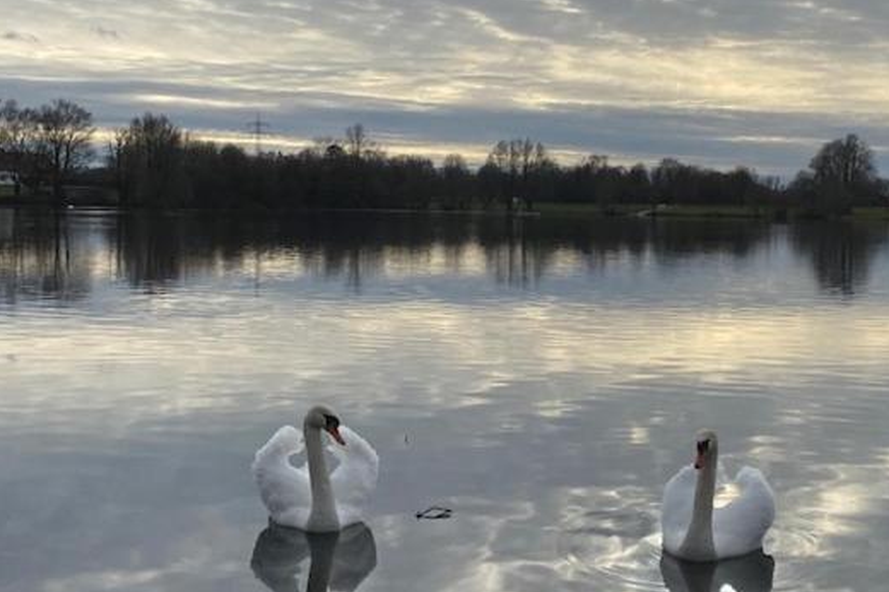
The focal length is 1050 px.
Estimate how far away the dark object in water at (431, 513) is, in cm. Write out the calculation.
Endpoints: (414, 514), (453, 512)
Actual size ~ 31.9 cm
Size in pixels = sqrt((453 - 414)**2 + (514 - 512)**2) = 39 px
Depth = focal length * actual size / size in pixels = 1050 * 31.9 / 39 = 858.8 cm
